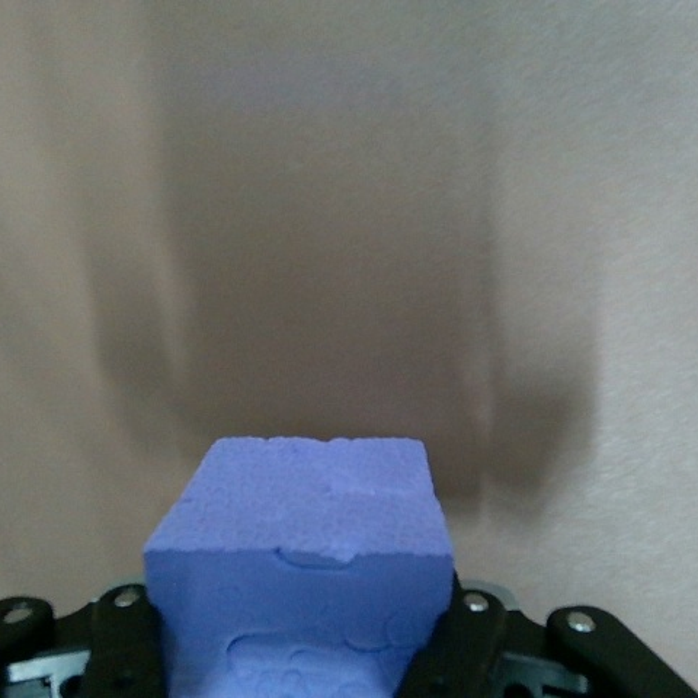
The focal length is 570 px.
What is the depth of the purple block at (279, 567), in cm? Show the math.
True size ≈ 5.4 cm
Opposite edges: (146, 567), (452, 567)
Size in pixels = 452 - 146 = 306 px
Depth = focal length × true size / size in pixels = 570 × 5.4 / 306 = 10.1 cm
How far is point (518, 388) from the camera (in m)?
0.15
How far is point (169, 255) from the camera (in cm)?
16.6
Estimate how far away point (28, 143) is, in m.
0.17
